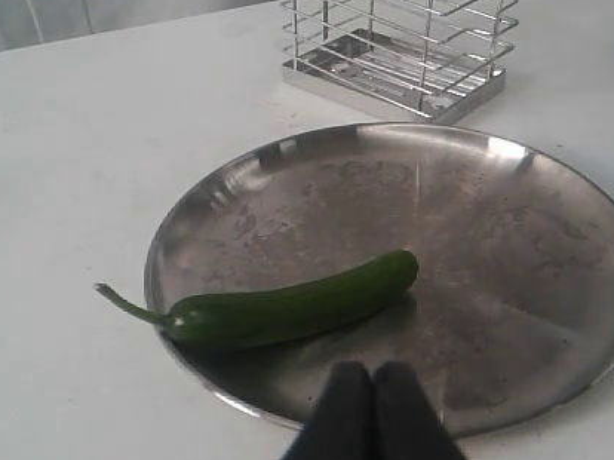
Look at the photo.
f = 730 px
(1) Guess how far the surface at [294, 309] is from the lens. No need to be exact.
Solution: roughly 34 centimeters
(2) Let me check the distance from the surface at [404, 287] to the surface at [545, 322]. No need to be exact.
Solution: roughly 7 centimeters
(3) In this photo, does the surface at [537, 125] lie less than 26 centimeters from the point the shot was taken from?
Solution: no
